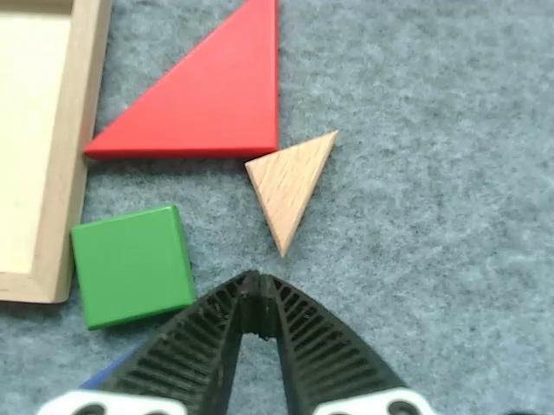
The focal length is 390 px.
What distance is there between the wooden triangle at (290, 181) and the green square at (131, 264)?
A) 4 centimeters B) 2 centimeters C) 6 centimeters D) 9 centimeters
Answer: C)
In the real world, how wide is the green square?
A) 2 centimeters B) 4 centimeters
Answer: B)
How far does the wooden triangle lie from the point of view of this shot?
A) 4 centimeters B) 13 centimeters C) 24 centimeters D) 7 centimeters
Answer: B)
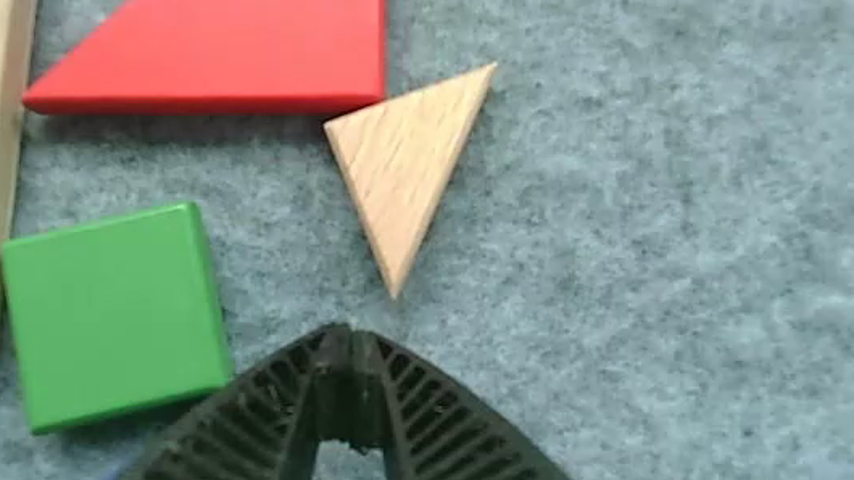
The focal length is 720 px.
What distance is there between the green square at (113, 310) and the red triangle at (263, 5)?
A) 6 centimeters B) 13 centimeters
Answer: A)
How far does the red triangle lie from the point of view of this shot?
A) 25 centimeters B) 14 centimeters
Answer: B)
